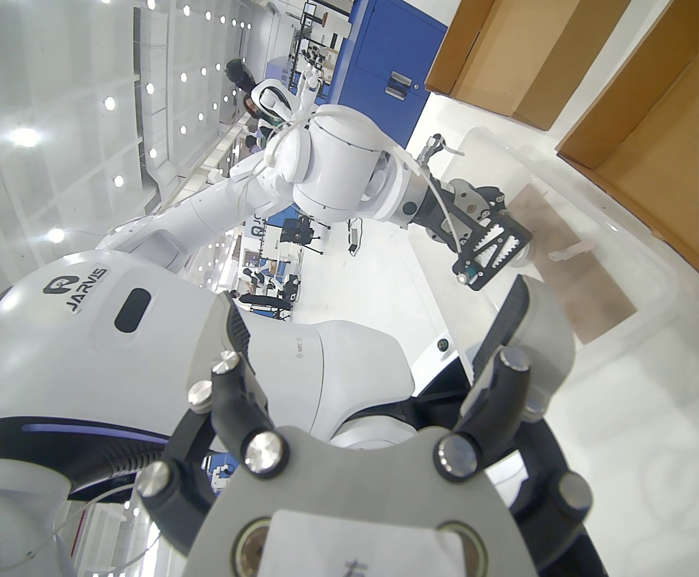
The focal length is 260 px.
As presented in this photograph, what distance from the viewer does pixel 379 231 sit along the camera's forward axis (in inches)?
81.66

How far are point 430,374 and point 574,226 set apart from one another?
824 millimetres

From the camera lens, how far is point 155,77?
12.833 feet

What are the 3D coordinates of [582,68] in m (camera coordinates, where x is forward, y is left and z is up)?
(0.300, -0.273, 0.252)

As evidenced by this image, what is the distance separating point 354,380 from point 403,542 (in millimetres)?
414

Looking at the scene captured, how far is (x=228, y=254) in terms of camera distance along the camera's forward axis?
4.497m

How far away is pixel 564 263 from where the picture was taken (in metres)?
0.305

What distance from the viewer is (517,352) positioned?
73mm

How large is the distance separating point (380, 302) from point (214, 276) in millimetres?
3586

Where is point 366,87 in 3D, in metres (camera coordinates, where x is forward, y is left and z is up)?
(1.158, -0.037, 0.838)

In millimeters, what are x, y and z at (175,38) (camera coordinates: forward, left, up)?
(4020, 3088, 3962)

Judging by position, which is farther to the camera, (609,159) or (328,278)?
(328,278)

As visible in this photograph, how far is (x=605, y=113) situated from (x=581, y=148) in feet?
0.118

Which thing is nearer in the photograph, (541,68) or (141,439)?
(141,439)

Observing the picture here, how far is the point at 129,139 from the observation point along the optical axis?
379.1cm

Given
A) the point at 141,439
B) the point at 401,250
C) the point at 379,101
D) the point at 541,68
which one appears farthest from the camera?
the point at 401,250

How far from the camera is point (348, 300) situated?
2.380 meters

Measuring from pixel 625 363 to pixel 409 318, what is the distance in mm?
1329

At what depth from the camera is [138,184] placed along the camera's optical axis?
13.865 feet

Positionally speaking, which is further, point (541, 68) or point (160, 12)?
point (160, 12)

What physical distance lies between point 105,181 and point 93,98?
1099 mm

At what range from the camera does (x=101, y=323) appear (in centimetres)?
26.3

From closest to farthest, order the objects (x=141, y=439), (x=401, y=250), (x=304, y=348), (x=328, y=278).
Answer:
(x=141, y=439), (x=304, y=348), (x=401, y=250), (x=328, y=278)
